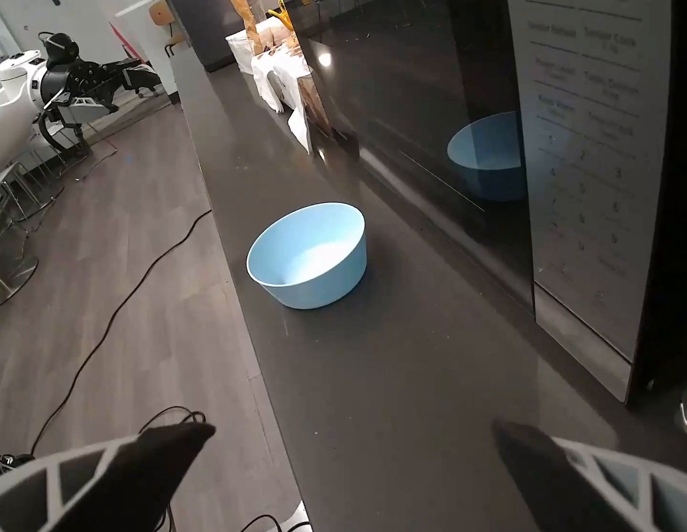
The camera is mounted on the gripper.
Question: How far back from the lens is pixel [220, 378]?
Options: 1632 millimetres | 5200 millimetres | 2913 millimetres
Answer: 1632 millimetres

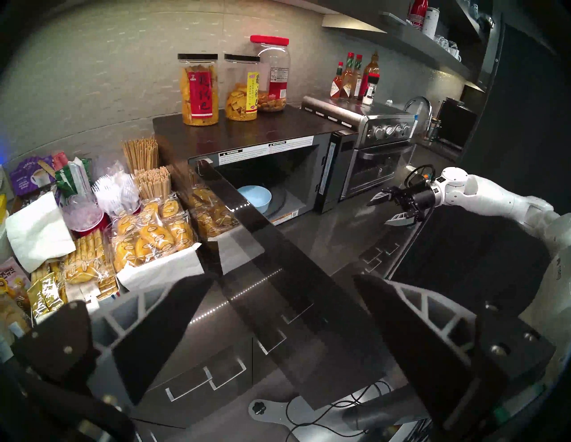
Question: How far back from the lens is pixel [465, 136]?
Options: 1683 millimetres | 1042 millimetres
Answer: 1683 millimetres

